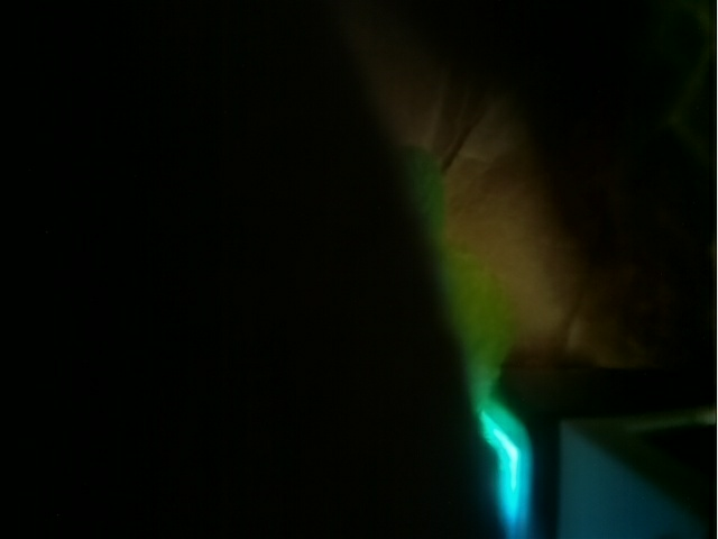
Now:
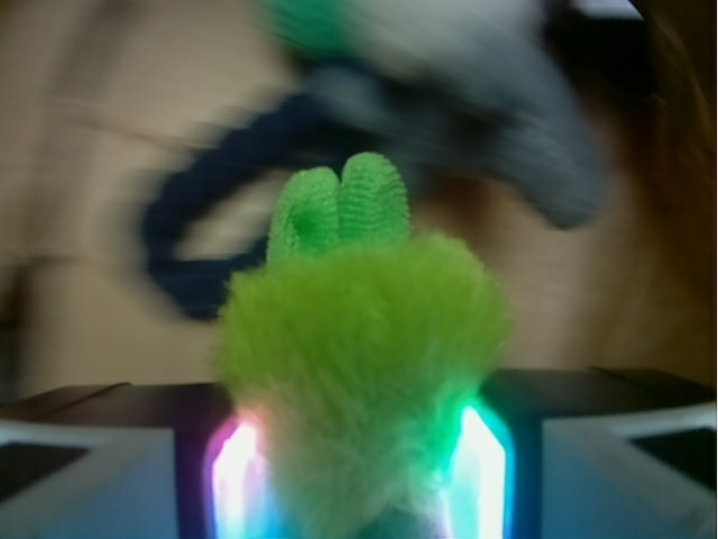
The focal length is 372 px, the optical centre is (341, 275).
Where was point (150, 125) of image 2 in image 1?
out of view
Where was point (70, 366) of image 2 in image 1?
out of view
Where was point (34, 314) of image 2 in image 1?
out of view
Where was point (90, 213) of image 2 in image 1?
out of view
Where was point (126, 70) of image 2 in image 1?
out of view
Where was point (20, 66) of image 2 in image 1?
out of view
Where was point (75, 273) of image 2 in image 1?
out of view
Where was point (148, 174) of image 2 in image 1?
out of view
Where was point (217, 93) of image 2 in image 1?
out of view
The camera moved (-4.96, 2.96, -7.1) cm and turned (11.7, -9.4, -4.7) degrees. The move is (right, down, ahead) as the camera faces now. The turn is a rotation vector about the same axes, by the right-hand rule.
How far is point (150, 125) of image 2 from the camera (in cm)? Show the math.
Same point in image 1: out of view, so can't triangulate
Estimated depth ≈ 10.7 cm
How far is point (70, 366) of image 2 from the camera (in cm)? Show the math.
Same point in image 1: out of view, so can't triangulate
Estimated depth ≈ 11.0 cm
